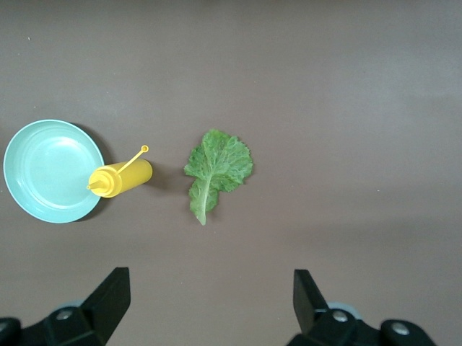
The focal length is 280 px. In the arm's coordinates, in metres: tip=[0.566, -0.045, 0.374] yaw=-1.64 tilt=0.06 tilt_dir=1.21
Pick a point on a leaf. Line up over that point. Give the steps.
Leaf: pixel (220, 163)
Spot straight below the gripper: (236, 186)
Error right in the picture ≈ -0.028 m
Error up in the picture ≈ 0.043 m
Picture right, in the arm's axes = (cos(yaw), sin(yaw)) = (cos(-1.64), sin(-1.64)) = (-0.069, -0.998)
Picture up, in the arm's axes = (-sin(yaw), cos(yaw)) = (0.998, -0.069)
Move = error right × picture right + error up × picture up = -0.028 × (-0.069, -0.998) + 0.043 × (0.998, -0.069) = (0.045, 0.025) m
New position = tip + move = (0.566, -0.045) + (0.045, 0.025) = (0.611, -0.020) m
Length of the move = √(0.045² + 0.025²) = 0.051 m
Lined up to begin with (within 0.02 m)? 0.051 ≥ 0.02, so no
